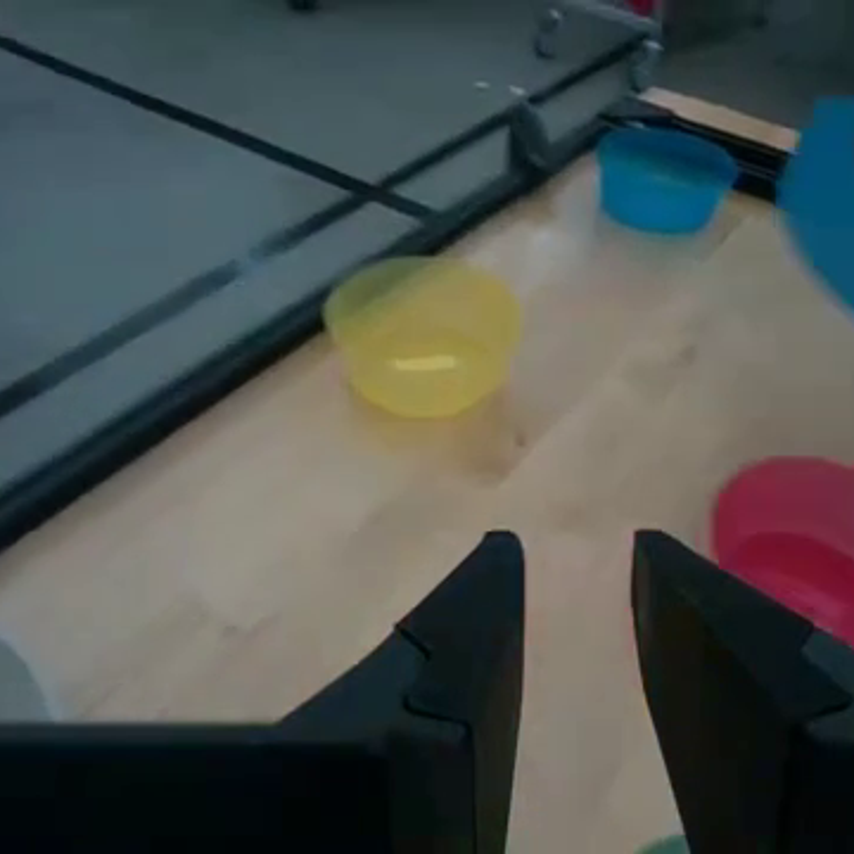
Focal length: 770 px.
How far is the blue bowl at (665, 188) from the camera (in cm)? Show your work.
True span: about 11.0 cm
Edge pixels: (600, 174), (730, 189)
Span in pixels = sqrt((730 - 600)^2 + (189 - 174)^2) = 131 px
Depth = focal length * true span / span in pixels = 770 * 11.0 / 131 = 64.7 cm
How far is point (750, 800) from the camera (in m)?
0.068
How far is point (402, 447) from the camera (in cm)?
45.4
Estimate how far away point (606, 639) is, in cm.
37.3
